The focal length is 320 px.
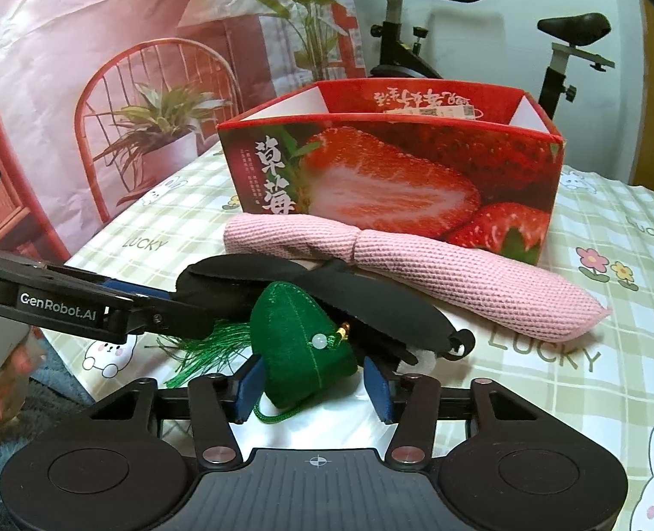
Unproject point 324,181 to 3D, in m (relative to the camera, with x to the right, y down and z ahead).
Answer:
(-0.002, -0.074, 0.279)

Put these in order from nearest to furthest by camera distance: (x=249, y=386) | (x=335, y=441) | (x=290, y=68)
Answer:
(x=249, y=386) → (x=335, y=441) → (x=290, y=68)

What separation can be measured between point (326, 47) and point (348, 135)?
0.828 meters

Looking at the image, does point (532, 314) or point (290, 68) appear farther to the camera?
point (290, 68)

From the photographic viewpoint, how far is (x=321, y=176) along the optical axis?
0.904 feet

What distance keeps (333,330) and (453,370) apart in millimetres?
93

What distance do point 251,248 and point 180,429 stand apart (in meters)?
0.173

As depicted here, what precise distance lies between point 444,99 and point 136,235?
0.479m

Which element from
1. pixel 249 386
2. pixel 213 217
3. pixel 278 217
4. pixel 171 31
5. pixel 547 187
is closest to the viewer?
pixel 249 386

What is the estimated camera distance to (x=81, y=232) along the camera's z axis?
0.541 metres

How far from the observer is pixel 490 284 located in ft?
0.661

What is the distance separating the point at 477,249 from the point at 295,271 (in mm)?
139

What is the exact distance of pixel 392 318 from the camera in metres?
0.162

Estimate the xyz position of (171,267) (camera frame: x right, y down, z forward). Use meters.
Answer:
(-0.180, 0.000, 0.341)

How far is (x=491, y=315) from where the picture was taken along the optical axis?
201mm

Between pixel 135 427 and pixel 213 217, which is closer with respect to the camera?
pixel 135 427

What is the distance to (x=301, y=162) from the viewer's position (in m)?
0.275

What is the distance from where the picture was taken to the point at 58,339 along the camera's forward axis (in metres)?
0.272

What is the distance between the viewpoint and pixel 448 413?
0.082 m

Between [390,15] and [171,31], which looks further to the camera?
[390,15]

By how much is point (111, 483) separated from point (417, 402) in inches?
2.97

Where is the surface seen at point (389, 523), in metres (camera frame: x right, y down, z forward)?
(0.010, 0.040, 0.037)

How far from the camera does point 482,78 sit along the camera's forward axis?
1.015 metres
